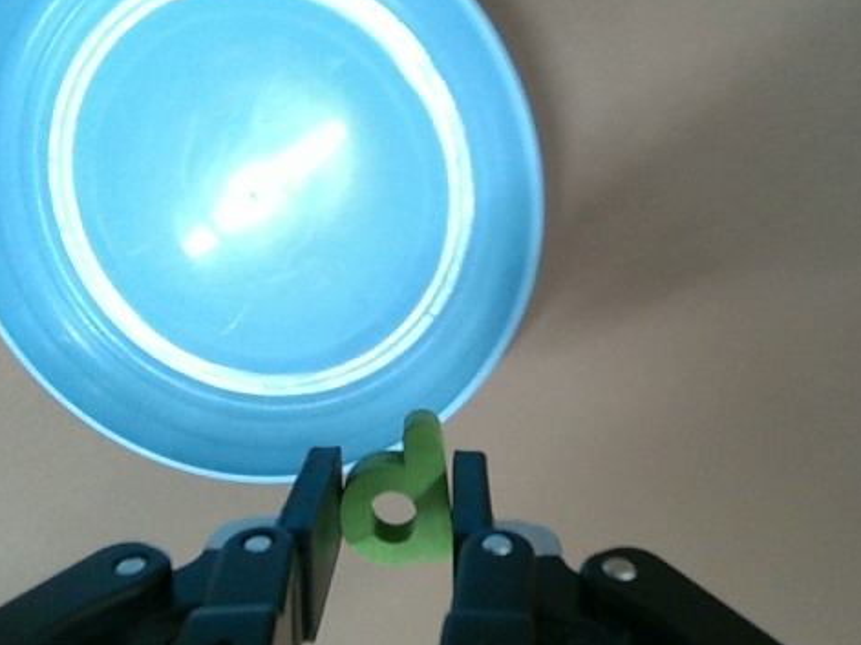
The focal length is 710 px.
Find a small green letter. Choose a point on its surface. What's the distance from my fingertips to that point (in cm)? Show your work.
Where the fingertips would meet: at (394, 516), depth ≈ 16.4 cm
Small green letter: at (415, 470), depth ≈ 15.3 cm
Forward = object depth - fingertip depth = 15.3 - 16.4 = -1.1 cm
Right of the fingertips ≈ 0.5 cm
Down from the fingertips ≈ -1.4 cm
Total distance = √(forward² + right² + down²) = √((-1.1)² + 0.5² + (-1.4)²) = 1.8 cm
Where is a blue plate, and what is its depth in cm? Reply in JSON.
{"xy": [244, 178], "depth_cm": 24.6}
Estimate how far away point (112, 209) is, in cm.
25.4
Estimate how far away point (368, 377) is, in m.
0.253
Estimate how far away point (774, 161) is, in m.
0.227
